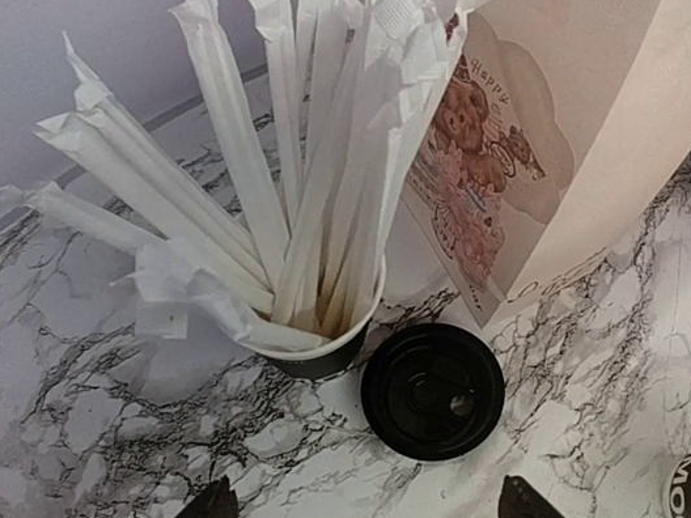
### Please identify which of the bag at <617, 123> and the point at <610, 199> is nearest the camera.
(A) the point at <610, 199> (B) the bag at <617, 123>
B

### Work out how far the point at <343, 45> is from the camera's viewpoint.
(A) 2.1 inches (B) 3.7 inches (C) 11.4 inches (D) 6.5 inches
D

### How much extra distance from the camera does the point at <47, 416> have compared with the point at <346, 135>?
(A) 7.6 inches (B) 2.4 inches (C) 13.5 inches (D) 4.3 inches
D

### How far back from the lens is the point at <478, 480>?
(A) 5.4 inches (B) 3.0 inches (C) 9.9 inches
C

